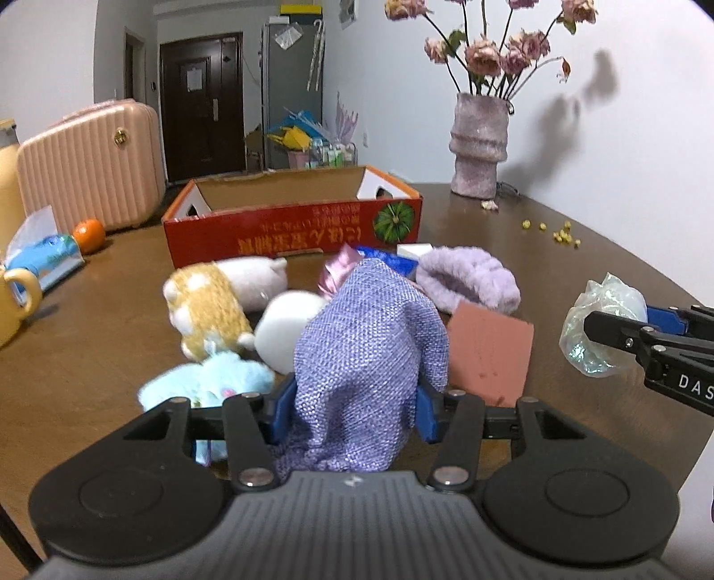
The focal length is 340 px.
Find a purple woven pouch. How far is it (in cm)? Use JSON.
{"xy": [366, 353], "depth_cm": 12.5}
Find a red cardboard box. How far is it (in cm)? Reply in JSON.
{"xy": [292, 228], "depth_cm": 39.1}
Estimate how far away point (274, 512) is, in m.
0.05
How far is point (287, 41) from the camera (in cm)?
230.5
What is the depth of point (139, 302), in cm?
32.4
